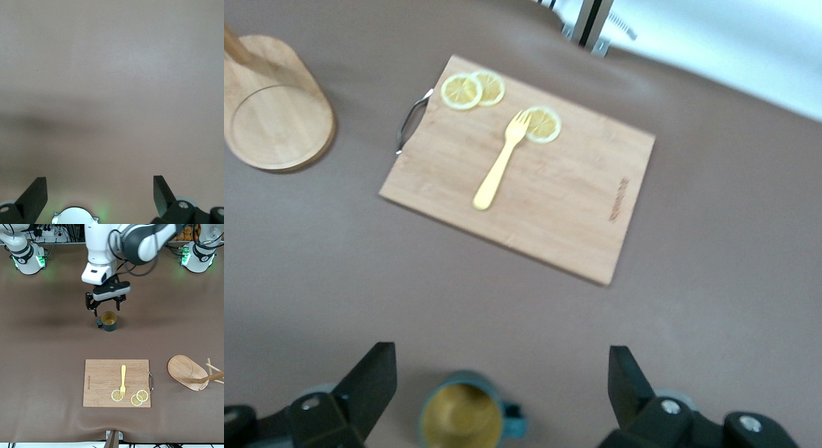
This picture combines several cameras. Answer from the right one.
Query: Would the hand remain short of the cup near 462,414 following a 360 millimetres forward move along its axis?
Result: no
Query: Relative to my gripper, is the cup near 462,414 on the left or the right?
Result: Left, no doubt.
